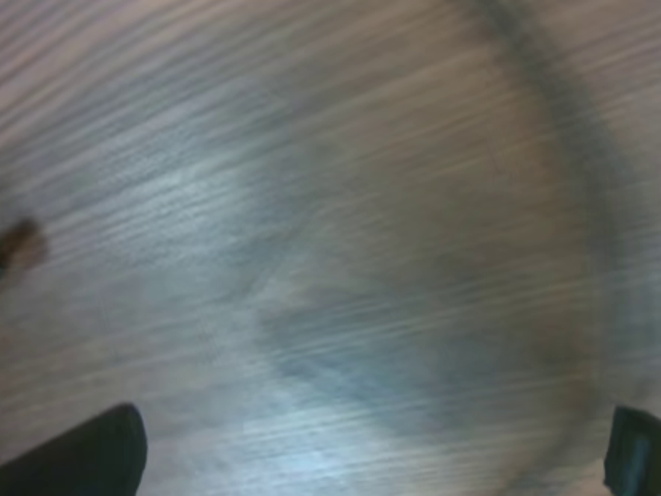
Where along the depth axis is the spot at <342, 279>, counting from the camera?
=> 10.9 centimeters.
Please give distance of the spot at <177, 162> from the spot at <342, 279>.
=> approx 4.4 centimeters
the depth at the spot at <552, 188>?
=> About 9.0 centimeters from the camera.
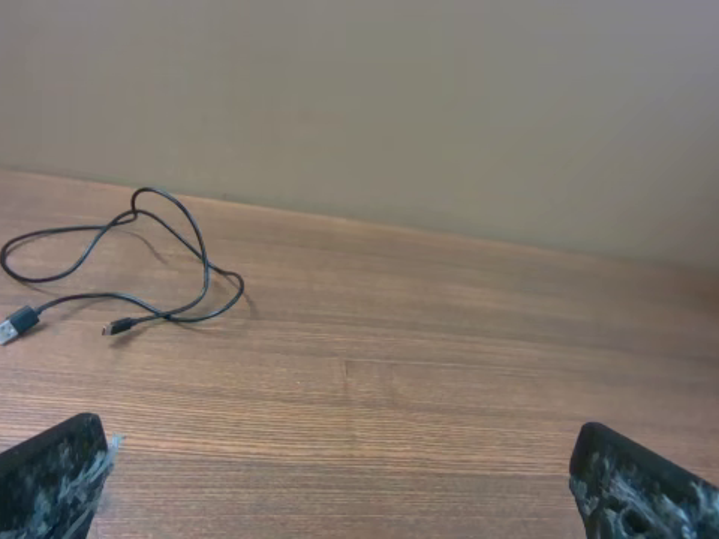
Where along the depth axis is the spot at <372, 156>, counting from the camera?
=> 61.3 centimeters.
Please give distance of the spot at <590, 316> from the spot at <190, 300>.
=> approx 42.8 centimeters
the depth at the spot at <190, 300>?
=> About 41.8 centimeters from the camera.
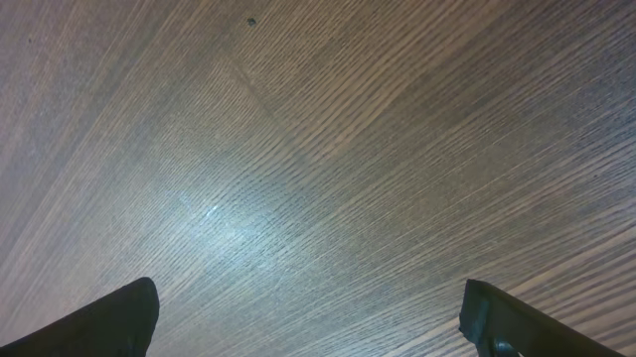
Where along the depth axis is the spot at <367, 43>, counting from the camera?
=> 17.8 centimeters.
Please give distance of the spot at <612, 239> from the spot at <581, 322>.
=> approx 4.8 centimeters
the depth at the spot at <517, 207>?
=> About 16.8 centimeters from the camera.
